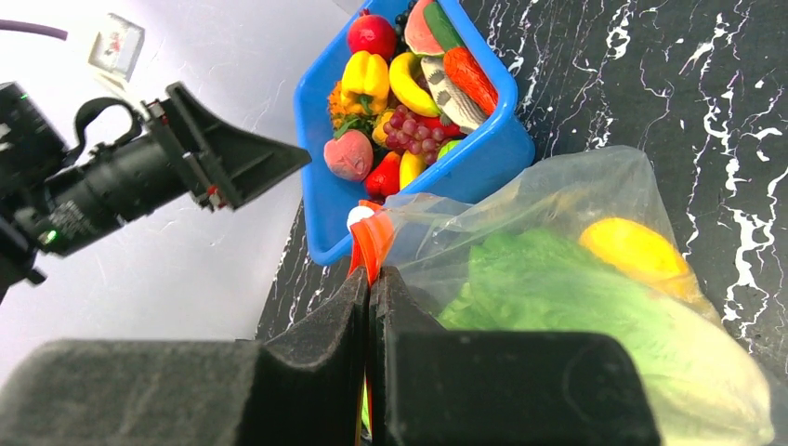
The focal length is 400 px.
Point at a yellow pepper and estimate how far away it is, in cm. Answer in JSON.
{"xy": [365, 76], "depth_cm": 56.6}
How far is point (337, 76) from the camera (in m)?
0.688
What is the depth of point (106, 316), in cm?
65.8
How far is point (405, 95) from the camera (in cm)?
55.3
